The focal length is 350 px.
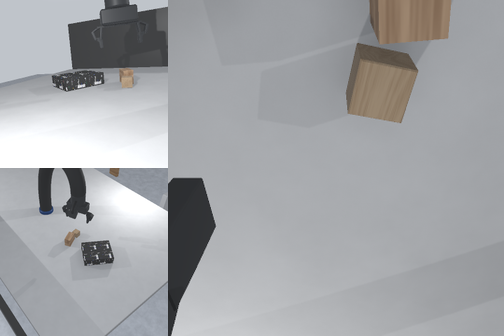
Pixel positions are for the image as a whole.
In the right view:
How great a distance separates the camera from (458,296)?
1.164ft

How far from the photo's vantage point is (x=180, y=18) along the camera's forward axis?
201mm

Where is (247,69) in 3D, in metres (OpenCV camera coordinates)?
(-0.054, -0.061, 0.218)

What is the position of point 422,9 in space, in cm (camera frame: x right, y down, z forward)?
(3.9, -7.1, 15.5)

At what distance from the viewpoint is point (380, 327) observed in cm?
38.3

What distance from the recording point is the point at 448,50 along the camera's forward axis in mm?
212

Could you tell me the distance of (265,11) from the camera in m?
0.199

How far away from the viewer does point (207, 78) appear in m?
0.222

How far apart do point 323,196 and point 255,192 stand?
0.053 meters

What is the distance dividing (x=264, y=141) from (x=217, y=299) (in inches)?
7.48

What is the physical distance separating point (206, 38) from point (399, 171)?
0.512ft

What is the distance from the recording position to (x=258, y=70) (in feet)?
0.717

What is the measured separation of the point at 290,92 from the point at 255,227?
0.408 feet

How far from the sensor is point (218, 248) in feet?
1.010

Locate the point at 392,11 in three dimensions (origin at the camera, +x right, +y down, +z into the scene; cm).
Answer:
(2.5, -7.0, 15.5)

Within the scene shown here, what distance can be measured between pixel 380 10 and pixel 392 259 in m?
0.228

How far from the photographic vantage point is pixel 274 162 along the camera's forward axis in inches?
10.15
